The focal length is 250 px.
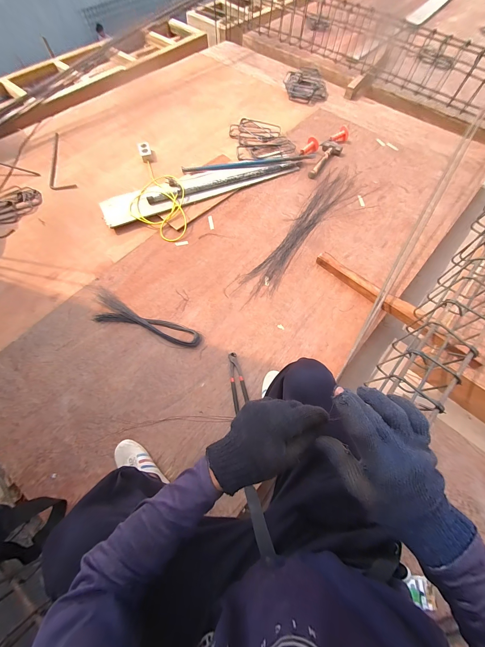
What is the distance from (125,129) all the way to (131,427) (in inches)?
71.66

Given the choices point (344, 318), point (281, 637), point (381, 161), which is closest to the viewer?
point (281, 637)

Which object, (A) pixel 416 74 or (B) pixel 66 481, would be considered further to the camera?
(A) pixel 416 74

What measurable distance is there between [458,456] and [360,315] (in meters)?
0.561

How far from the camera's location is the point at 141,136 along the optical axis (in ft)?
5.182

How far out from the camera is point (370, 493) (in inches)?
10.56

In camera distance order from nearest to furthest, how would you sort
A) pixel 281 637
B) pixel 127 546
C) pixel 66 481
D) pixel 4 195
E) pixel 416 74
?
pixel 281 637, pixel 127 546, pixel 66 481, pixel 4 195, pixel 416 74

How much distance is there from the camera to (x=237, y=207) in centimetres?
130.5

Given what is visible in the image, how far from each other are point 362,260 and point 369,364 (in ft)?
1.579

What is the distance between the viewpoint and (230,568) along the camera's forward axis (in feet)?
1.333

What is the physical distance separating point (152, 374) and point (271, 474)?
0.741m

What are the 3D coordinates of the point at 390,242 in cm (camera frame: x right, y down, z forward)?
(72.5, -39.3, 122.6)

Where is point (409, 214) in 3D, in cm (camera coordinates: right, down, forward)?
(88.0, -57.4, 132.5)

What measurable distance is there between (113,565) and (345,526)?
1.103ft

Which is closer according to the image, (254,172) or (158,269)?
(158,269)

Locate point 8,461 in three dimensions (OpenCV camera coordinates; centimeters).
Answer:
(-78.1, 46.2, 83.9)

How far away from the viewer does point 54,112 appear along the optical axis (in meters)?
1.715

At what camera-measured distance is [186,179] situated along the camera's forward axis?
4.358 ft

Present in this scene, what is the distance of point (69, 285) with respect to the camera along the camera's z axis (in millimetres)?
1089

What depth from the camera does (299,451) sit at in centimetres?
29.8

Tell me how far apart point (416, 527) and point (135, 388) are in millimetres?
874

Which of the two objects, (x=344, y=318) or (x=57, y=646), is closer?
(x=57, y=646)

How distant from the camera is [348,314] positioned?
1.050 m
